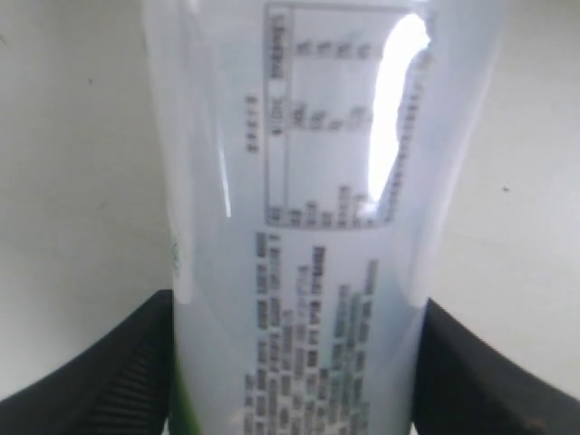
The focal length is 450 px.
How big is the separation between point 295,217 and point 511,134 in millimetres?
89

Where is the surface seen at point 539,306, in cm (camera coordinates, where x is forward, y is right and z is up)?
(15.2, 8.5, -3.6)

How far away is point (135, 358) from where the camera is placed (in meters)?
0.086

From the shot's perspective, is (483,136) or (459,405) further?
(483,136)

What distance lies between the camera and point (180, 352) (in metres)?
0.091

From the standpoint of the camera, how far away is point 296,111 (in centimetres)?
6.6

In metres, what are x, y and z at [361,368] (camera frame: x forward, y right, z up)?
(0.084, 0.014, -0.032)

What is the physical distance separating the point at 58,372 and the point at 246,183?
0.047m

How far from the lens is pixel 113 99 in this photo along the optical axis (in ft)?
0.412

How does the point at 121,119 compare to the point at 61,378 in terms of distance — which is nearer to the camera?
the point at 61,378

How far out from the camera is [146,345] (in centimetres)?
9.1

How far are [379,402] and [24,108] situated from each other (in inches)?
4.69

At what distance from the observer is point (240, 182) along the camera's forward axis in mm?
70

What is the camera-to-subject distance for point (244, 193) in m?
0.071

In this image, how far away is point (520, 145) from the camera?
5.18 inches

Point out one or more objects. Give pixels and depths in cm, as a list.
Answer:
- white bottle (308, 180): 7.0 cm

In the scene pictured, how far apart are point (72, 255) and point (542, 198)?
14.9 centimetres

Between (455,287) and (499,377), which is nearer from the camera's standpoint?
(499,377)
